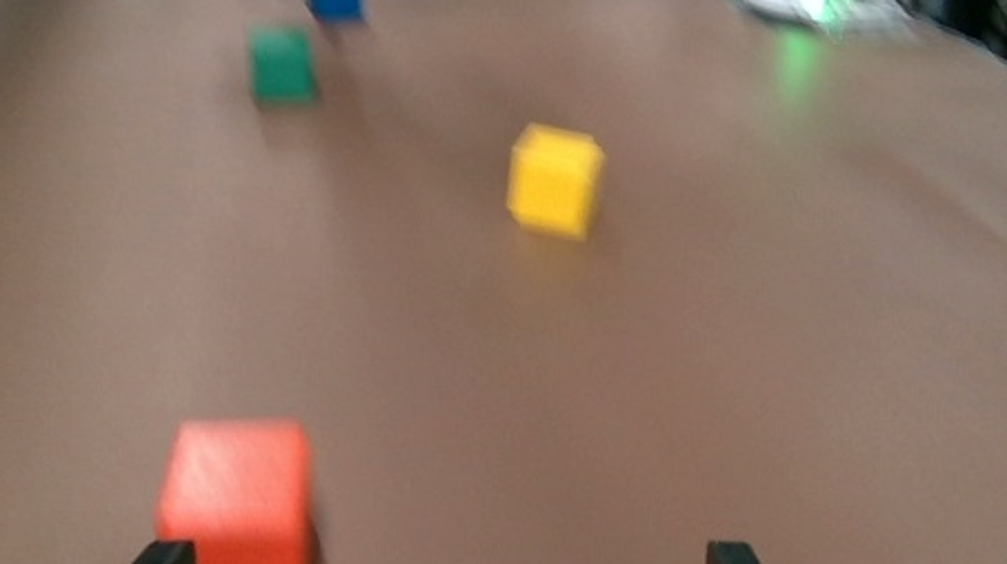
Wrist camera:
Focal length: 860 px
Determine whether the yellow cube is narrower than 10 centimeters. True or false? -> True
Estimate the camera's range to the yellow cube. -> 59 centimeters
